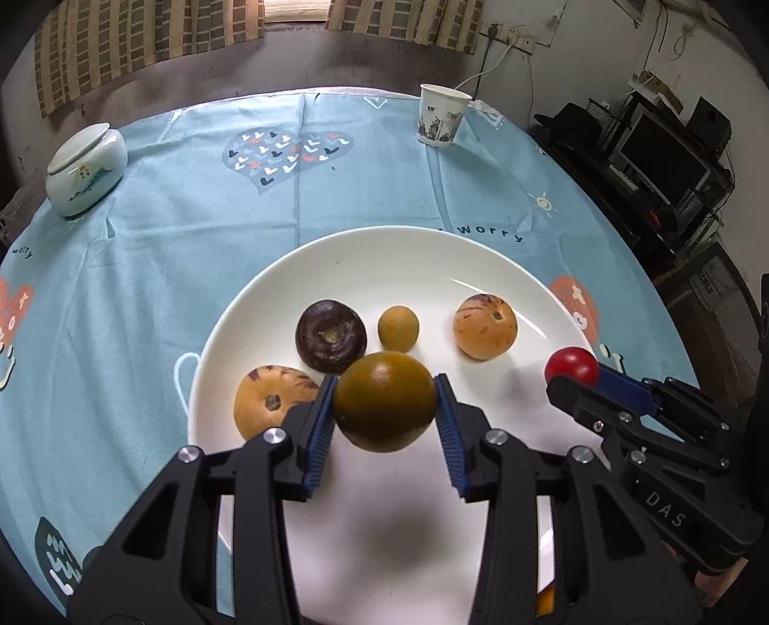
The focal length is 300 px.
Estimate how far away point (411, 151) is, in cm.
34.0
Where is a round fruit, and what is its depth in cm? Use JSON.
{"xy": [384, 401], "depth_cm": 9.5}
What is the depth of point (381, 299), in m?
0.200
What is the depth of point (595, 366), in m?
0.129
